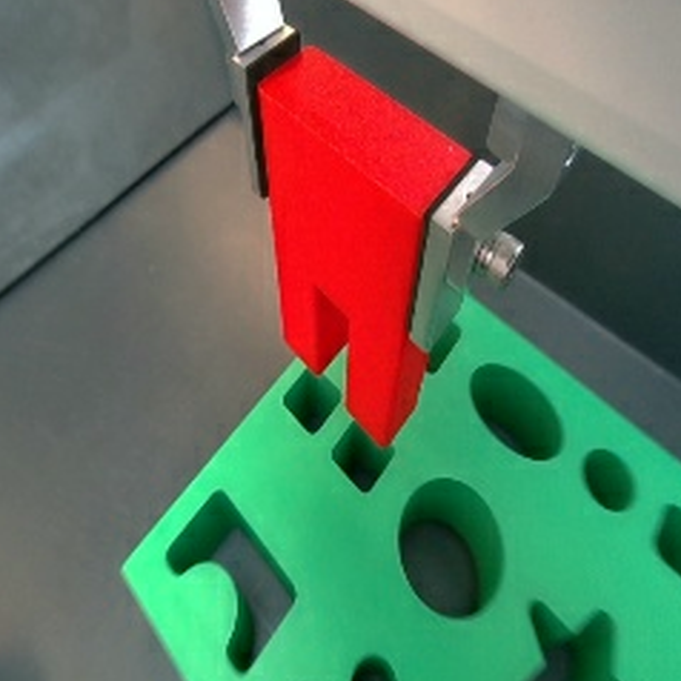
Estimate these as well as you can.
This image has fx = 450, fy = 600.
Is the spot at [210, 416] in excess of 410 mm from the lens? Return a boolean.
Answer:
False
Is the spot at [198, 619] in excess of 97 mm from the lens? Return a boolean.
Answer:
True
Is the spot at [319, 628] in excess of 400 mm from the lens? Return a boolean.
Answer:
False
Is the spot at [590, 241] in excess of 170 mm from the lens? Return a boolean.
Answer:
True
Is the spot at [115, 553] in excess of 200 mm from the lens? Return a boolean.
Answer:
True
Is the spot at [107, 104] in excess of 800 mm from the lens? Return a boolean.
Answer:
False
